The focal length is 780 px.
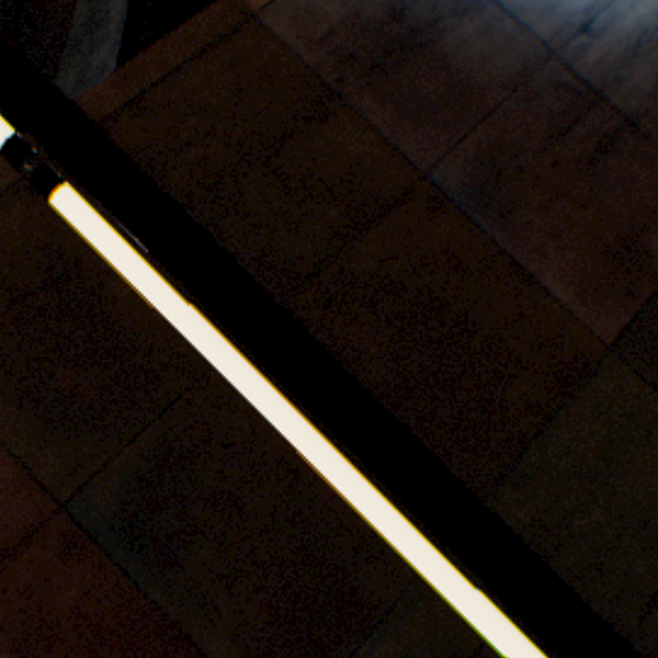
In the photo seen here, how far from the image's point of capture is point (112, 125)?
4.53 metres

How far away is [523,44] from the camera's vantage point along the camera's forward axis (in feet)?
19.4

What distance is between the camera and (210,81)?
4.89 metres

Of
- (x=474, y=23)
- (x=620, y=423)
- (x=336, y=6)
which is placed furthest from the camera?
(x=474, y=23)

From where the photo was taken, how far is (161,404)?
3.94 meters

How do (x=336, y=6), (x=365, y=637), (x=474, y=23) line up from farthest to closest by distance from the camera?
(x=474, y=23) > (x=336, y=6) > (x=365, y=637)

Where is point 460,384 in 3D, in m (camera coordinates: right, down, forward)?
(0.70, 0.35, 4.63)

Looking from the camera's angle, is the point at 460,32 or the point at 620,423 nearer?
the point at 620,423

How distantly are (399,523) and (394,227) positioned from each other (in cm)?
282

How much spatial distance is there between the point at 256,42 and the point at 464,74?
142 centimetres

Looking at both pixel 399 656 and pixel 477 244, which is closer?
pixel 399 656

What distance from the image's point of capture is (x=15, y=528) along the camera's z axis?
135 inches

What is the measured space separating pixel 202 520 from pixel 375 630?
1.03 m

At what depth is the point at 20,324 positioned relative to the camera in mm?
3842

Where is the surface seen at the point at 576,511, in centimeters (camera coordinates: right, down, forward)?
(133, 104, 456)

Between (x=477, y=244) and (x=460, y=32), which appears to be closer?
(x=477, y=244)

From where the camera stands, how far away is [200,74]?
4887 mm

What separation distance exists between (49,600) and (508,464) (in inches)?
102

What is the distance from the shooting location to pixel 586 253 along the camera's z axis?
5.34 meters

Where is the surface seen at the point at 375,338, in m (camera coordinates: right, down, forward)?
(0.23, 0.08, 4.56)

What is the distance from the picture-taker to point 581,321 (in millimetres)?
5109

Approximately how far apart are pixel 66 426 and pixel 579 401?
116 inches

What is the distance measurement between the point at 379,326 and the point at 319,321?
1.19ft
